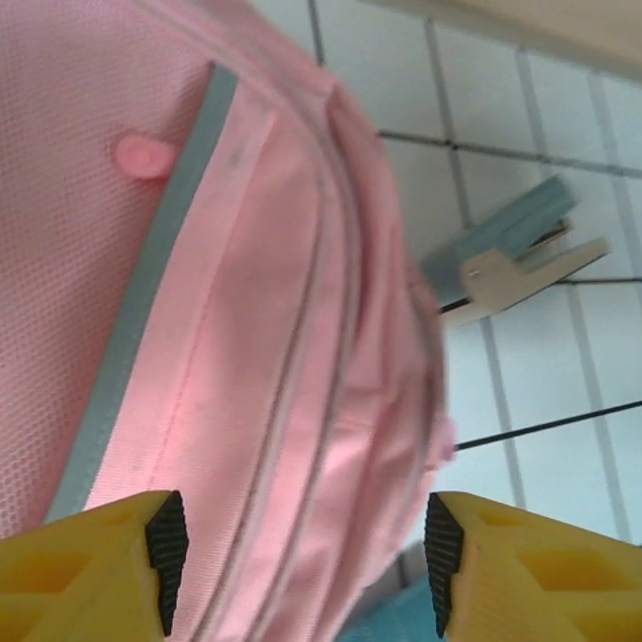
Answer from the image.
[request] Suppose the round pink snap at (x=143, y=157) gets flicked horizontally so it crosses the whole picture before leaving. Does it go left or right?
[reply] right
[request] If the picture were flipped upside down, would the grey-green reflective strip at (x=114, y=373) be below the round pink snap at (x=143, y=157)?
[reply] no
